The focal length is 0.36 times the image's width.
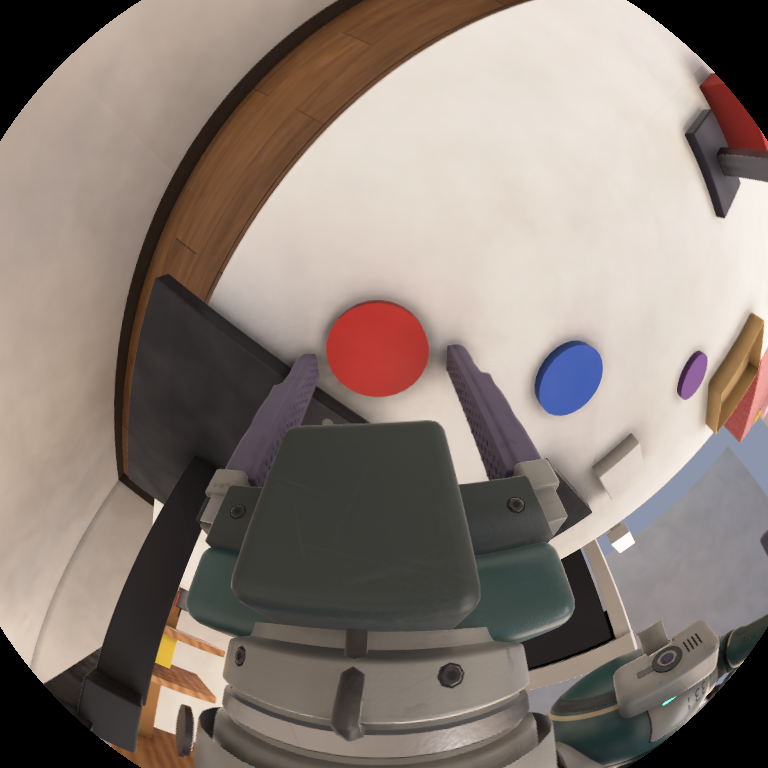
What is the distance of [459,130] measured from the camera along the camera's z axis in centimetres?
9.7

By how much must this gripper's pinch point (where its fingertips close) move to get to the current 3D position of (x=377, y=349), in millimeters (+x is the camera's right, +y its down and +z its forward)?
(-2, -5, -12)

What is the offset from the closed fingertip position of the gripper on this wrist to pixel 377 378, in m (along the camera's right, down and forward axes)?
(-0.003, 0.011, -0.002)

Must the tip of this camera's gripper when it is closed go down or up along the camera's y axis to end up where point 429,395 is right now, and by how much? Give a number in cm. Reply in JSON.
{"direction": "down", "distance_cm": 2.2}

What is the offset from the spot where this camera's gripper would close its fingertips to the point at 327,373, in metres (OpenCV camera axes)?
(-0.035, 0.008, 0.005)

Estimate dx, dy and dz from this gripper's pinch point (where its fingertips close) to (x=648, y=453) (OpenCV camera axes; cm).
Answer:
(34.5, 10.5, 6.1)

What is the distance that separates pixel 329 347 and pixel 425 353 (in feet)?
0.183

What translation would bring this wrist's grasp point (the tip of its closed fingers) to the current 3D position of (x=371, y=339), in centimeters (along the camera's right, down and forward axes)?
(-0.6, -1.1, -1.5)

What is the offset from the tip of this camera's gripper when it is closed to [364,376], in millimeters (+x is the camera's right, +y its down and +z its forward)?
(-10, 10, -3)

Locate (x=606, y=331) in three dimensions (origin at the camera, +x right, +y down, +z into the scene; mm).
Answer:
(165, -39, 153)

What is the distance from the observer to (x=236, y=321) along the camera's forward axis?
6.07 inches

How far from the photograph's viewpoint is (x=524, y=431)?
9.0cm

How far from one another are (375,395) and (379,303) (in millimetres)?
59

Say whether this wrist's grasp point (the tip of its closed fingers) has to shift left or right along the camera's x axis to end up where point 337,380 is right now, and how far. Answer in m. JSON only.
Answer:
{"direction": "left", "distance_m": 0.029}

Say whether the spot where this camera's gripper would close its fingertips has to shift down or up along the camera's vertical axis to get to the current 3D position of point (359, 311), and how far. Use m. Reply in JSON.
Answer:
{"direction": "up", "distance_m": 0.025}

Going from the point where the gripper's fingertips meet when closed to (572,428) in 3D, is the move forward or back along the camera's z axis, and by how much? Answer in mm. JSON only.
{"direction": "forward", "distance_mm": 32}

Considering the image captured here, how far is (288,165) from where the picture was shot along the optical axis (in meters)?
0.646

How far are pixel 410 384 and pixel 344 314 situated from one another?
0.058 metres

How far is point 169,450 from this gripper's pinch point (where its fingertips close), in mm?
218

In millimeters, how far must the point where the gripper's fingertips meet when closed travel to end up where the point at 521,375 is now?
97
